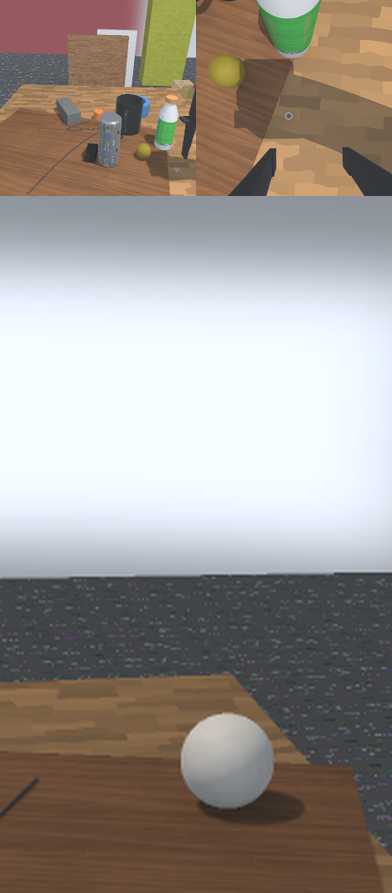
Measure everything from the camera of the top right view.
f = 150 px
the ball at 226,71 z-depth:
15.4 cm
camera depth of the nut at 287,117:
18.8 cm
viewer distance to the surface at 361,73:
19.2 cm
